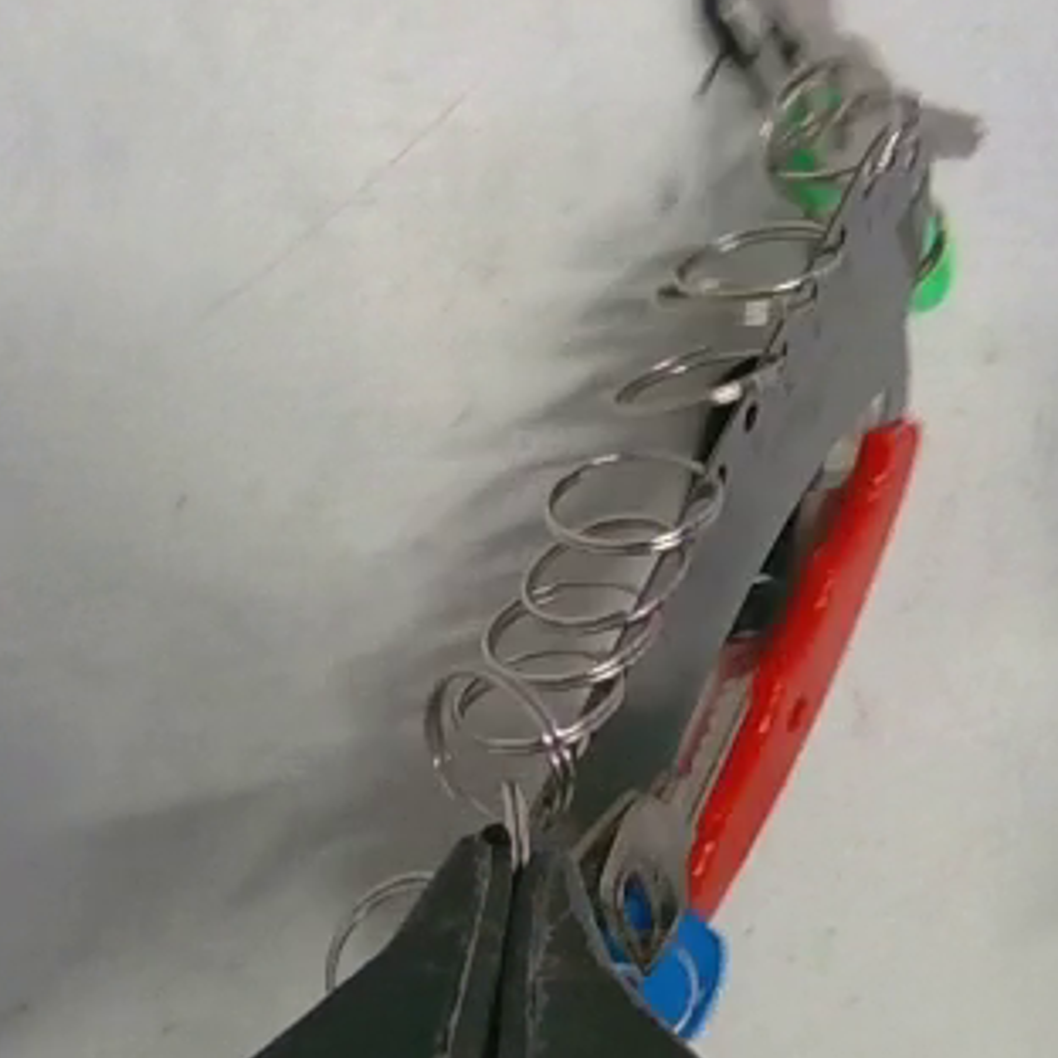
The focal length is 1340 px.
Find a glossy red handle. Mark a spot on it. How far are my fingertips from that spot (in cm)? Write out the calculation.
Where the fingertips would meet: pixel (517, 874), depth ~ 14.9 cm
Glossy red handle: pixel (808, 645), depth ~ 23.1 cm
Ahead = object depth - fingertip depth = 23.1 - 14.9 = 8.2 cm
Right of the fingertips ~ 4.7 cm
Down from the fingertips ~ -3.0 cm
Straight-line distance = sqrt(ahead**2 + right**2 + down**2) = sqrt(8.2**2 + 4.7**2 + (-3.0)**2) = 9.9 cm
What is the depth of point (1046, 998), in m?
0.342
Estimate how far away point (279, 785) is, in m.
0.184
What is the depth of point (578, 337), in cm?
20.0
